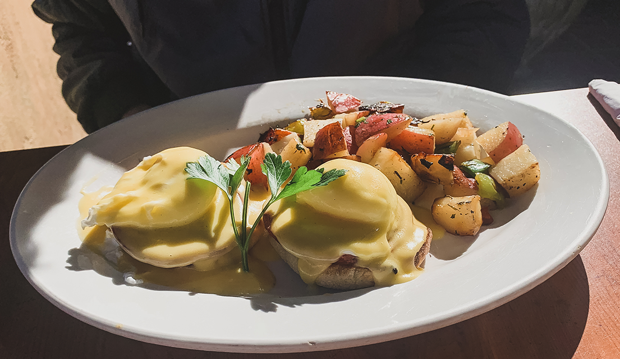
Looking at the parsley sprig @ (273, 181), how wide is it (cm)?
8.2 cm, roughly.
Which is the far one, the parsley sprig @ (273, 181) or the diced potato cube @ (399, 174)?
the diced potato cube
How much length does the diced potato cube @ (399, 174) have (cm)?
Maybe 3.7 cm.
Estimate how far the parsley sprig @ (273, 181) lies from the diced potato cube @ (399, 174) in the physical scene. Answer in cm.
Around 8.2 cm.
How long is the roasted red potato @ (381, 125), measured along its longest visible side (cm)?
Somewhere around 3.7 cm.
